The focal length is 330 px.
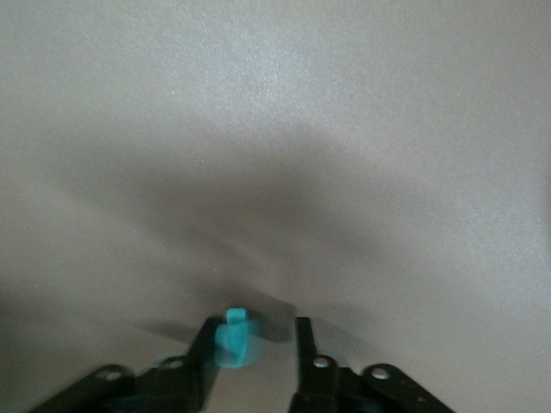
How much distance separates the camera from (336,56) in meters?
0.132

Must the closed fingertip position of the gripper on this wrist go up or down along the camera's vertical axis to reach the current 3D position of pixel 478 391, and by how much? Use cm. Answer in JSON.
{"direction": "down", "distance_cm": 3.4}

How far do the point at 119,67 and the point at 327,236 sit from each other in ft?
0.358

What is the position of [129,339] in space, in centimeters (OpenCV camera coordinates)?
(-7.0, 6.1, 15.6)

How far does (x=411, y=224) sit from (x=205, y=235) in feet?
0.304

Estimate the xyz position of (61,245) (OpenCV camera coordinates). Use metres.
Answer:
(-0.094, 0.015, 0.143)

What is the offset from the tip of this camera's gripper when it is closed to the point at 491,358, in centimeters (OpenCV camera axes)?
(12.0, 1.4, 0.6)

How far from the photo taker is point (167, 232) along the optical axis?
145 mm

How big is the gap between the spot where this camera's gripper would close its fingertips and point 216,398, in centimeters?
3.9

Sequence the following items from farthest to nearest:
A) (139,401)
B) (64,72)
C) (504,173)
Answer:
1. (504,173)
2. (64,72)
3. (139,401)

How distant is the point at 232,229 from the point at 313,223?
0.036 meters

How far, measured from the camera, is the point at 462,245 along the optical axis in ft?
0.508

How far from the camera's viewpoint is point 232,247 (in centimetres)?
14.8

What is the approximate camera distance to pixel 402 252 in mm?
154

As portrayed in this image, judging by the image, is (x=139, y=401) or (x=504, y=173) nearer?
(x=139, y=401)

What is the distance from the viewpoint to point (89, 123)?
0.132m

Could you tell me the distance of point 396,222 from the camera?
0.493 feet

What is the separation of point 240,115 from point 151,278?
0.268 feet

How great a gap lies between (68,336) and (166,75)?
4.98 inches

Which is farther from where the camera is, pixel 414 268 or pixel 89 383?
pixel 414 268

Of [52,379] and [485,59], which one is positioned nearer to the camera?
[485,59]

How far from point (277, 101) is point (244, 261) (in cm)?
7.0

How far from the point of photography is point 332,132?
139 millimetres

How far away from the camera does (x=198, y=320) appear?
0.156 m

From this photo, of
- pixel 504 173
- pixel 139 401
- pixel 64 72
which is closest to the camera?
pixel 139 401

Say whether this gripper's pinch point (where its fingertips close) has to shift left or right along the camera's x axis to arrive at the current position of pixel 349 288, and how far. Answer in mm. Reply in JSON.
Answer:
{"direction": "right", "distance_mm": 44}

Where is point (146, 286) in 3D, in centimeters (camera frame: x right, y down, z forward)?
(-5.9, 3.5, 15.0)
